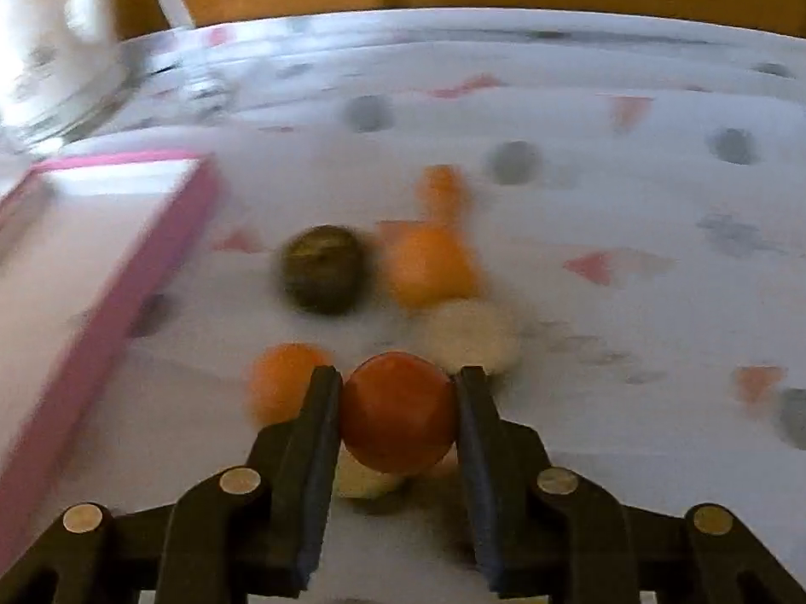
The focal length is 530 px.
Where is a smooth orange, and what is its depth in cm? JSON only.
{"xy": [396, 401], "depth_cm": 10.9}
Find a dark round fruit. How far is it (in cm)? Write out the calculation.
Pixel: (324, 263)
Edges: (280, 270), (370, 270)
Apparent span = 370 − 280 = 90 px
Actual span ≈ 4.1 cm
Depth = focal length × actual span ÷ apparent span = 530 × 4.1 ÷ 90 = 24.1 cm
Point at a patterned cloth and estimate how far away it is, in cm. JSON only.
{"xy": [793, 282], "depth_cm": 19.9}
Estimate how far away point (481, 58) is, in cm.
37.8
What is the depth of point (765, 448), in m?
0.15
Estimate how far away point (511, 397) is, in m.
0.19
